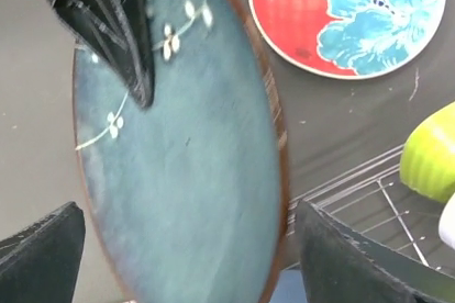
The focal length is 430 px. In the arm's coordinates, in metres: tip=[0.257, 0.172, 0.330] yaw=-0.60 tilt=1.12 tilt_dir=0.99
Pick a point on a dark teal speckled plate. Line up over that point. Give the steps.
Dark teal speckled plate: at (184, 172)
Spot straight below the gripper: (196, 229)
Error right in the image ≈ -0.007 m
Error up in the image ≈ 0.030 m
Image right, in the arm's axes = (cos(yaw), sin(yaw)) = (cos(-0.60), sin(-0.60)) = (0.825, -0.565)
Image up, in the arm's axes = (-sin(yaw), cos(yaw)) = (0.565, 0.825)
Move = error right · image right + error up · image up = -0.007 · (0.825, -0.565) + 0.030 · (0.565, 0.825) = (0.011, 0.029) m
Target = tip + move = (0.257, 0.172) + (0.011, 0.029) = (0.268, 0.201) m
Distance to move = √(0.011² + 0.029²) = 0.031 m
Already lined up (within 0.02 m)? 0.031 ≥ 0.02, so no
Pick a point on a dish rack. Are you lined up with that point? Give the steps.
Dish rack: at (367, 197)
Spot straight below the gripper: (196, 229)
Error right in the image ≈ 0.174 m
Error up in the image ≈ 0.050 m
Image right, in the arm's axes = (cos(yaw), sin(yaw)) = (cos(-0.60), sin(-0.60)) = (0.825, -0.565)
Image up, in the arm's axes = (-sin(yaw), cos(yaw)) = (0.565, 0.825)
Move = error right · image right + error up · image up = 0.174 · (0.825, -0.565) + 0.050 · (0.565, 0.825) = (0.172, -0.057) m
Target = tip + move = (0.257, 0.172) + (0.172, -0.057) = (0.429, 0.115) m
Distance to move = √(0.172² + (-0.057)²) = 0.181 m
Lined up (within 0.02 m)? 0.181 ≥ 0.02, so no
